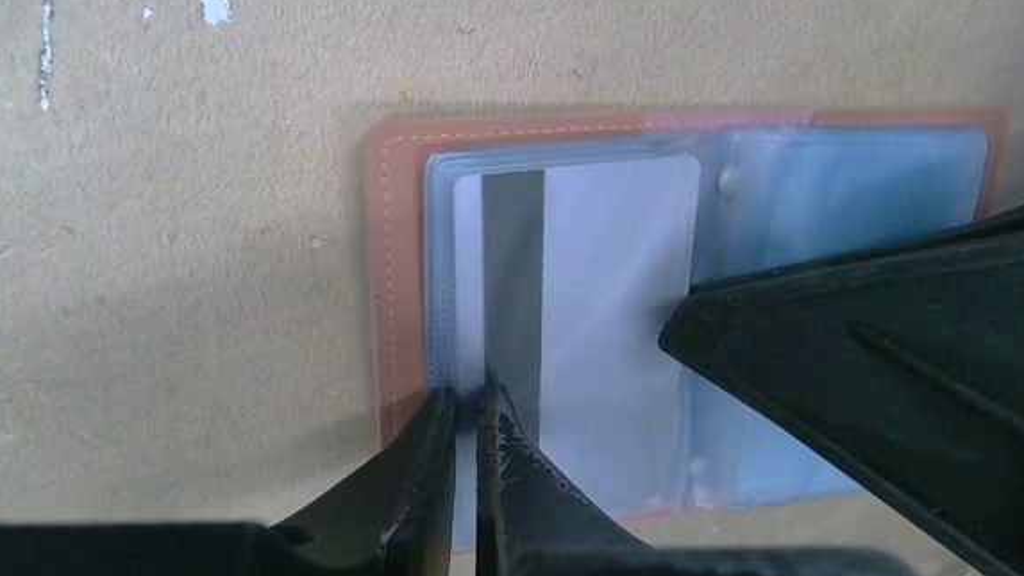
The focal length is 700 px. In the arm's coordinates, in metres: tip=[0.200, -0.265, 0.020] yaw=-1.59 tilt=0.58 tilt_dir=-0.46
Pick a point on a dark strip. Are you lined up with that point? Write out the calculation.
Dark strip: at (512, 195)
Spot straight below the gripper: (458, 380)
Error right in the picture: about 0.009 m
Error up in the picture: about 0.043 m
Picture right, in the arm's axes = (cos(yaw), sin(yaw)) = (cos(-1.59), sin(-1.59)) = (-0.019, -1.000)
Picture up, in the arm's axes = (-sin(yaw), cos(yaw)) = (1.000, -0.019)
Move = error right * picture right + error up * picture up = 0.009 * (-0.019, -1.000) + 0.043 * (1.000, -0.019) = (0.043, -0.010) m
Goal = tip + move = (0.200, -0.265) + (0.043, -0.010) = (0.243, -0.275) m
Length of the move = sqrt(0.043^2 + (-0.010)^2) = 0.044 m
Lined up (within 0.02 m)? 0.044 >= 0.02, so no
